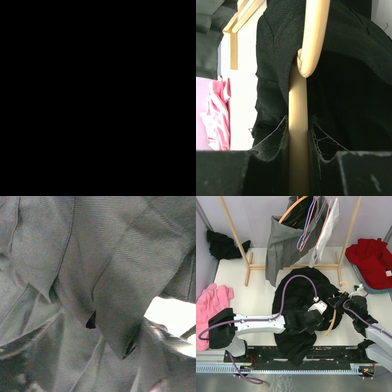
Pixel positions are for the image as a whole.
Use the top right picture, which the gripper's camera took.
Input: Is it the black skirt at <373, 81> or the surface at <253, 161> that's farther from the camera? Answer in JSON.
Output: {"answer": "black skirt at <373, 81>"}
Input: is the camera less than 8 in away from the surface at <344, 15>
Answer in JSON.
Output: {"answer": true}
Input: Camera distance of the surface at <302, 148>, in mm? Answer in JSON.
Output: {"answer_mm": 100}
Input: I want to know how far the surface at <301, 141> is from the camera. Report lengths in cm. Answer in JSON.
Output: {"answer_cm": 10.2}
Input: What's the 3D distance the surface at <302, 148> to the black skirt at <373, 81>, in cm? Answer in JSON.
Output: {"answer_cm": 10.9}
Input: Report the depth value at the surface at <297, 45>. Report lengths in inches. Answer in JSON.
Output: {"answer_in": 4.3}
